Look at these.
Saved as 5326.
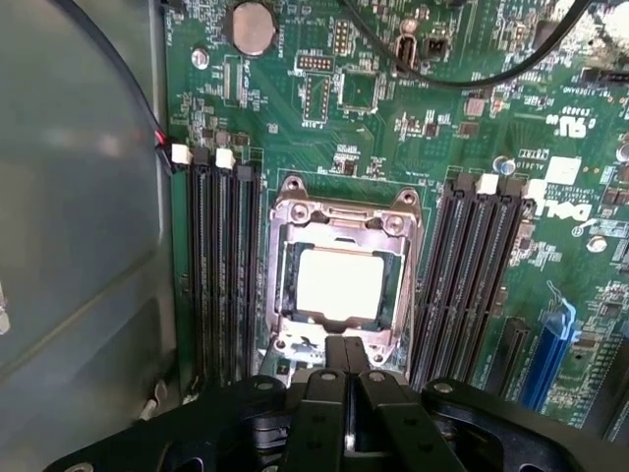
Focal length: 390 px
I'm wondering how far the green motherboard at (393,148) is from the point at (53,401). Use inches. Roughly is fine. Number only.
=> 7
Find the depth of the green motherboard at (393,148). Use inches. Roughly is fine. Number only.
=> 7
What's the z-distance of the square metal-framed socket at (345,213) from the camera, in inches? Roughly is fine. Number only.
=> 7
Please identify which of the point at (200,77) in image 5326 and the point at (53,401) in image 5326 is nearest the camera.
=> point at (53,401) in image 5326
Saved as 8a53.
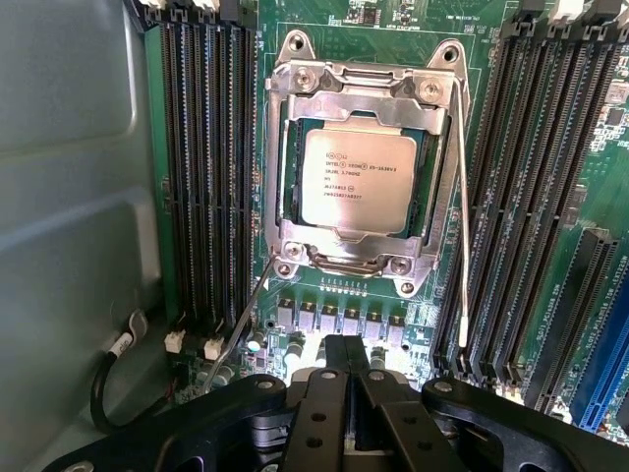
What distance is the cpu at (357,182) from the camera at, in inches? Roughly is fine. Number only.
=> 6
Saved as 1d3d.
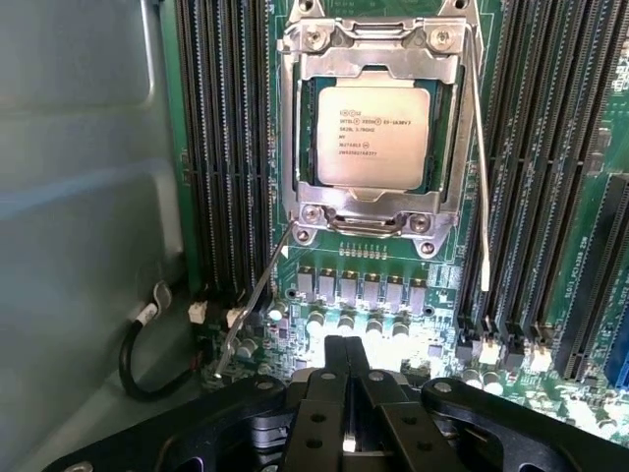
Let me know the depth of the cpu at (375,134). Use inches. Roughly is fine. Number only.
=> 6
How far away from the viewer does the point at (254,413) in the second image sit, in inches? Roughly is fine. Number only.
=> 4
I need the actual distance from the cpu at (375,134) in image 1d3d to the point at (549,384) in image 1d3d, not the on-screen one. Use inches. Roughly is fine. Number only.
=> 6
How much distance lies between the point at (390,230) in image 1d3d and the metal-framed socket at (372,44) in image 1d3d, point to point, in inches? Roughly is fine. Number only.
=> 3
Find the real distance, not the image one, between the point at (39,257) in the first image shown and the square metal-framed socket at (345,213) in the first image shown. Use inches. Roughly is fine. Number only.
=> 5
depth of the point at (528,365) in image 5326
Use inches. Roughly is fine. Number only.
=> 8
